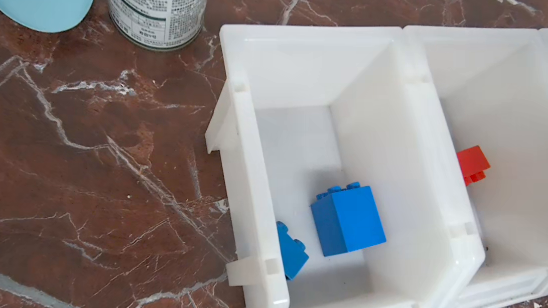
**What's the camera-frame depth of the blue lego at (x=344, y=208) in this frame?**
Approximately 9.0 inches.

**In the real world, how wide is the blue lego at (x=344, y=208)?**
Approximately 1.7 inches.

